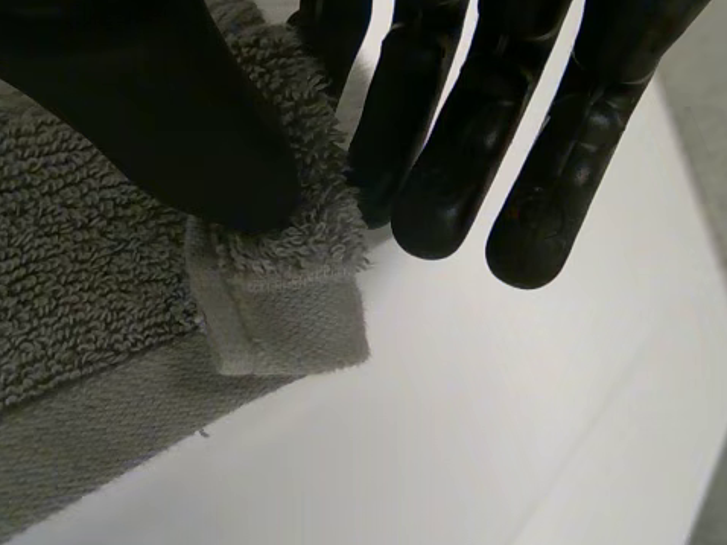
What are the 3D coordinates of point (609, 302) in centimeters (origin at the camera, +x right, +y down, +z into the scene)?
(15.0, 1.8, 37.1)

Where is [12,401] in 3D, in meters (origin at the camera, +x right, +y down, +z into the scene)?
(-0.079, 0.029, 0.132)

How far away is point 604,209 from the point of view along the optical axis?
39.6cm

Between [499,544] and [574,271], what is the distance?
15.9 centimetres

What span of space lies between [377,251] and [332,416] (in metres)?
0.065

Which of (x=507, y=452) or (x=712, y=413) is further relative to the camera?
(x=712, y=413)

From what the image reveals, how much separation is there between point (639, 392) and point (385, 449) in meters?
0.239

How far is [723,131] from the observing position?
1.777ft

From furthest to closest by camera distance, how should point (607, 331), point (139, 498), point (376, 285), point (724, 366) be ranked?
1. point (724, 366)
2. point (607, 331)
3. point (376, 285)
4. point (139, 498)

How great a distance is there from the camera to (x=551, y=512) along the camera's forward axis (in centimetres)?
28.7

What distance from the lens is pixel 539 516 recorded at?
27.8 centimetres

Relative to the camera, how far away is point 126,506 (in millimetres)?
146

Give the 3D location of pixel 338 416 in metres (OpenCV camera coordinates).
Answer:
(-0.009, 0.048, 0.202)

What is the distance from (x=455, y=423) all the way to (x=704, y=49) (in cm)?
46.2

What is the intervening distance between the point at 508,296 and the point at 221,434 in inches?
6.57

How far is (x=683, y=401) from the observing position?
0.440 m

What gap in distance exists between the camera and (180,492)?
15.7cm

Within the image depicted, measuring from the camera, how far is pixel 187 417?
0.528ft

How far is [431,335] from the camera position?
0.798 ft

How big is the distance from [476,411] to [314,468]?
92 mm

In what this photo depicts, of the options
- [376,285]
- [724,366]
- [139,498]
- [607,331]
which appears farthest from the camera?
[724,366]

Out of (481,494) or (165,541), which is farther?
(481,494)

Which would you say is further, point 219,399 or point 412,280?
point 412,280
